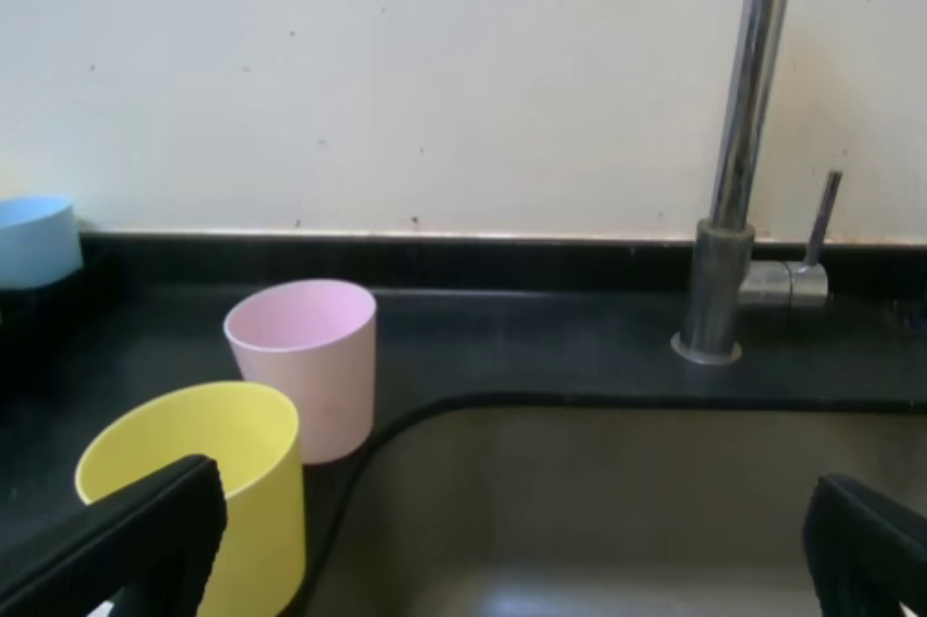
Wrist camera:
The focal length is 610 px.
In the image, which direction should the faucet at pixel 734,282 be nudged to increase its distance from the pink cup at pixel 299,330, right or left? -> Right.
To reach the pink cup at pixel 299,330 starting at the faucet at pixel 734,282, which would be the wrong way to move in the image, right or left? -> Right.
